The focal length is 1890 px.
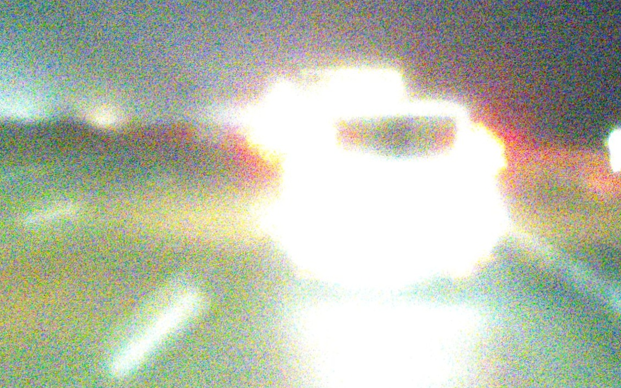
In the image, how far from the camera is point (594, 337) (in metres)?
13.9

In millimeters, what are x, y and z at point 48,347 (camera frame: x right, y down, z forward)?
(-1838, 1068, 13326)

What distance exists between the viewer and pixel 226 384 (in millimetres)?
11365

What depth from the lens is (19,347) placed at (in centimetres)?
1315

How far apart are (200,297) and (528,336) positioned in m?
3.71

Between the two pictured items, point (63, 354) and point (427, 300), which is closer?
point (63, 354)

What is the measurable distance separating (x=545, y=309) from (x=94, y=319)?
148 inches

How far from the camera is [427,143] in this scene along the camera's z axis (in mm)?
15873

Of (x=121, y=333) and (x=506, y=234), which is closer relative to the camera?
(x=121, y=333)

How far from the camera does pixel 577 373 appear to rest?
12005 mm

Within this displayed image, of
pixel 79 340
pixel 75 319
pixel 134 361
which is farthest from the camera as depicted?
pixel 75 319

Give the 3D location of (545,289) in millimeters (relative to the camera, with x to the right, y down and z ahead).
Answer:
(1937, 782, 15600)

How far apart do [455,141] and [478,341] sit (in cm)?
167

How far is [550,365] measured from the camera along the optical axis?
12.7 metres

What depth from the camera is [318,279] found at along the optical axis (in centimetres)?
1576

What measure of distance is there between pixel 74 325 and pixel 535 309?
3.88 m

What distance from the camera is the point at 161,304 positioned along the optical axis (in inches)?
634

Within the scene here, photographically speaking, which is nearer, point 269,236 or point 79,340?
point 79,340

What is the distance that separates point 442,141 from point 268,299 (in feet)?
6.45

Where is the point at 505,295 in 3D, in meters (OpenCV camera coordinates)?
(1.62, 0.84, 15.70)

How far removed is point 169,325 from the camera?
1493 centimetres

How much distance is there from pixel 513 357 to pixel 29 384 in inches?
142

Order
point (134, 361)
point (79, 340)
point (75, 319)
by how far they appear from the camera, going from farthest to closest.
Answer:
point (75, 319) → point (79, 340) → point (134, 361)
